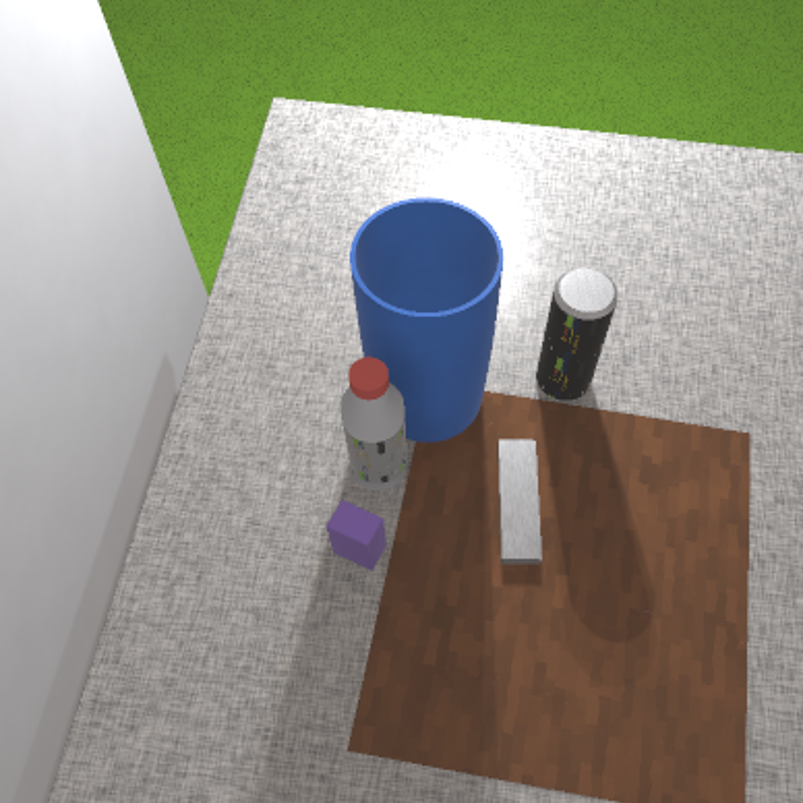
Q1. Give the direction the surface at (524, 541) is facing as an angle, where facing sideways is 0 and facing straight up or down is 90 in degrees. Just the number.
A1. 90

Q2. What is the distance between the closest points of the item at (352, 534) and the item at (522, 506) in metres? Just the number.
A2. 0.10

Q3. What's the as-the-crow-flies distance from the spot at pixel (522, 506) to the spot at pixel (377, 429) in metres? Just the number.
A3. 0.16

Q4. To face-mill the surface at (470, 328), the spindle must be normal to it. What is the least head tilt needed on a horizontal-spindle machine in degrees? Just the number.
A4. 0

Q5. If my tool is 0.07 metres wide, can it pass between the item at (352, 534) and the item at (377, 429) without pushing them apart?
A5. No

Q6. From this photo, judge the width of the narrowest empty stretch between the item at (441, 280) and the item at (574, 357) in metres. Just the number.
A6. 0.05

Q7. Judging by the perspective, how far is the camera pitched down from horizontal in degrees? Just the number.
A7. 58

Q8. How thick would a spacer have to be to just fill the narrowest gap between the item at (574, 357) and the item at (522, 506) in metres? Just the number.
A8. 0.05

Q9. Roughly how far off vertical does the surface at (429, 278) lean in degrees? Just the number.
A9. 1

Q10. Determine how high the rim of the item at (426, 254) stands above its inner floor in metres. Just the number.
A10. 0.19

